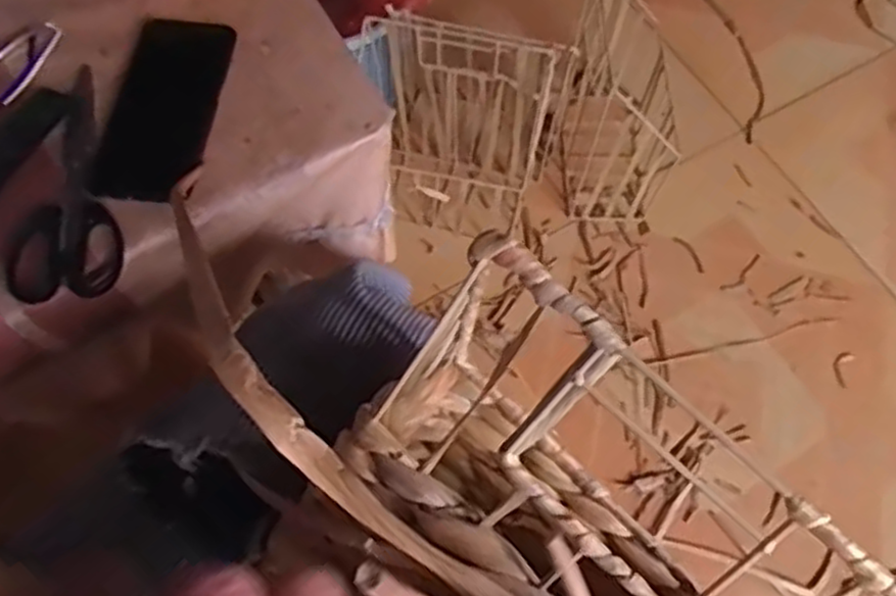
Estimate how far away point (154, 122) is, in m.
0.57
